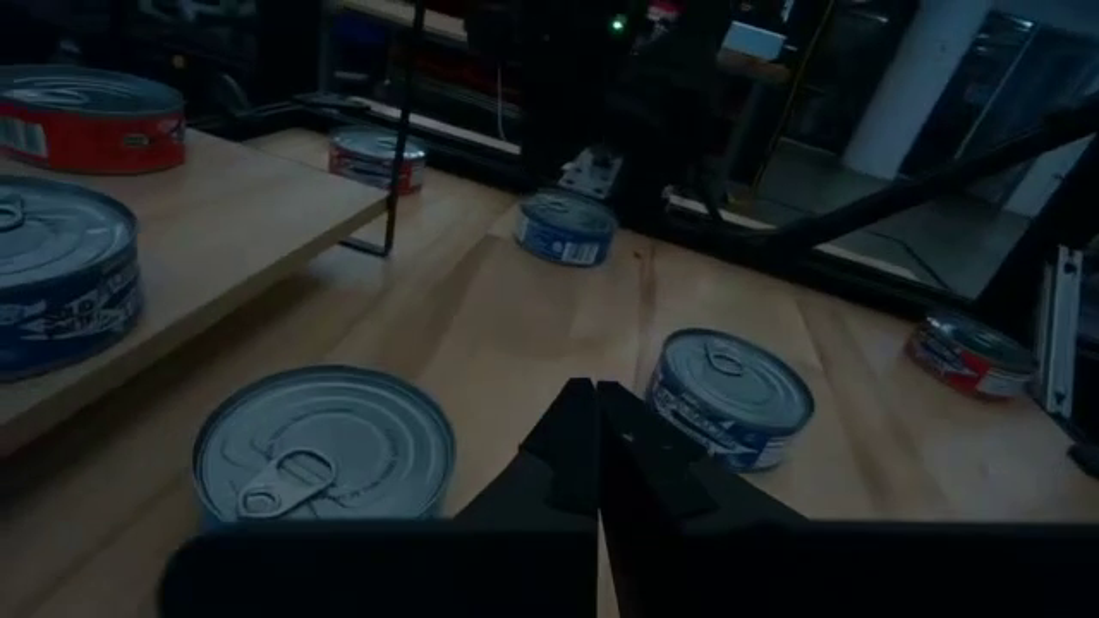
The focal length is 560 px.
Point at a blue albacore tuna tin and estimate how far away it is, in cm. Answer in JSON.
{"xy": [730, 395], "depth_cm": 28.3}
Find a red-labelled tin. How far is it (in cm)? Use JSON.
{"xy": [93, 121], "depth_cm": 27.5}
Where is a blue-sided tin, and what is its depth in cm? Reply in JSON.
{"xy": [71, 275], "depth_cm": 16.8}
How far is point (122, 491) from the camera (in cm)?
19.2
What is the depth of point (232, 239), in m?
0.269
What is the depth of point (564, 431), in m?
0.081
